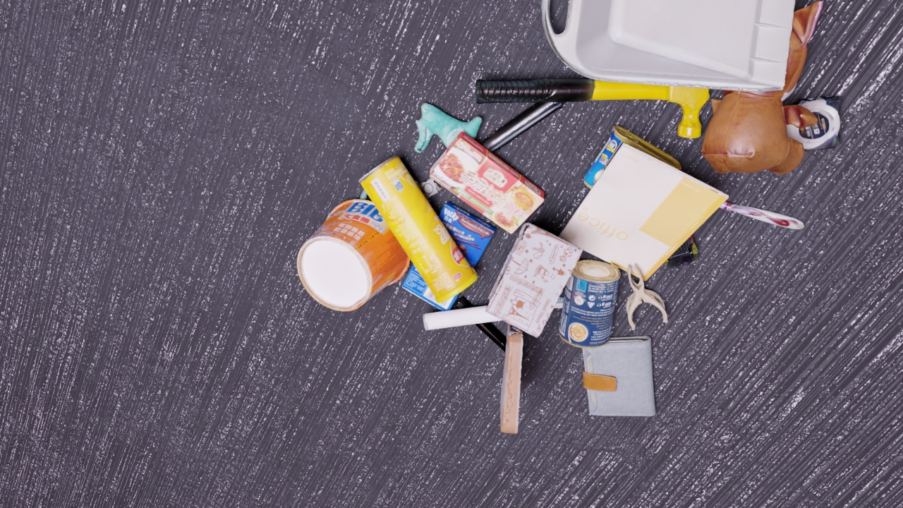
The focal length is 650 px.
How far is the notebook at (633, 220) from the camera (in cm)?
86.8
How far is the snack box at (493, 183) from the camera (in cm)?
91.8
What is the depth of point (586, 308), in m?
0.903
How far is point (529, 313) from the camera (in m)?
0.835
